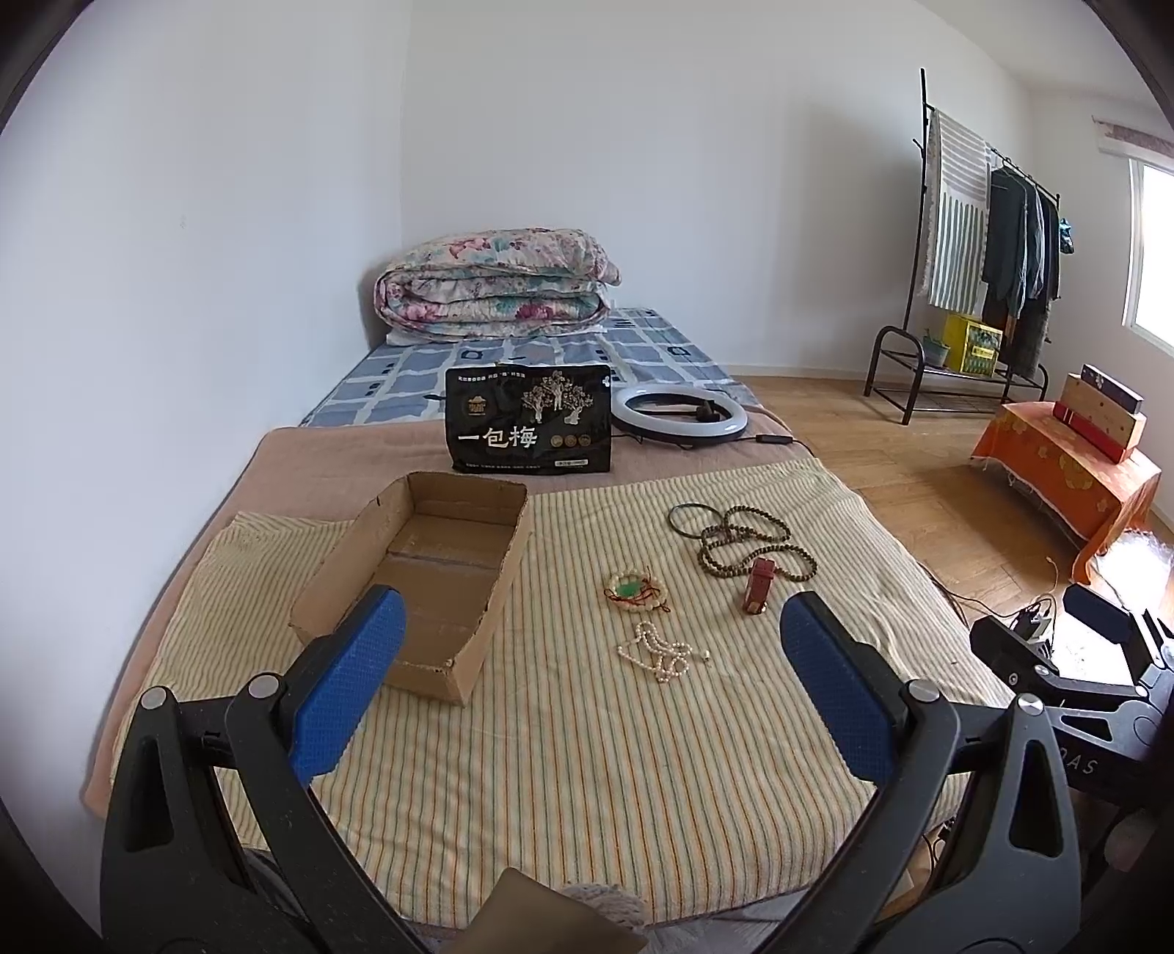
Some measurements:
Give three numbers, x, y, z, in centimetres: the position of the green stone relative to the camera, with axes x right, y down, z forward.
(4.6, 13.2, 45.3)

